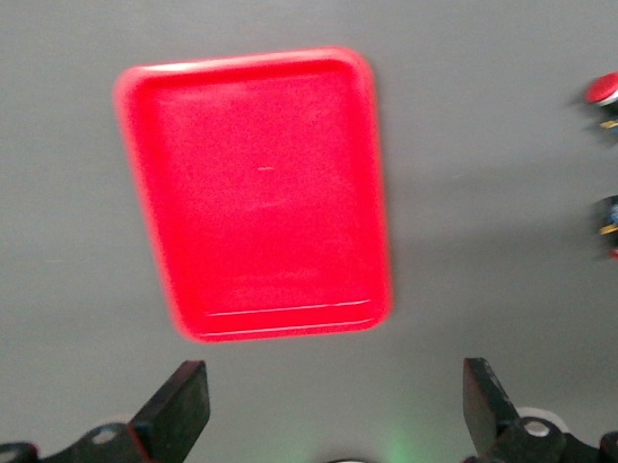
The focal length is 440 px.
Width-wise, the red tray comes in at 275 millimetres.
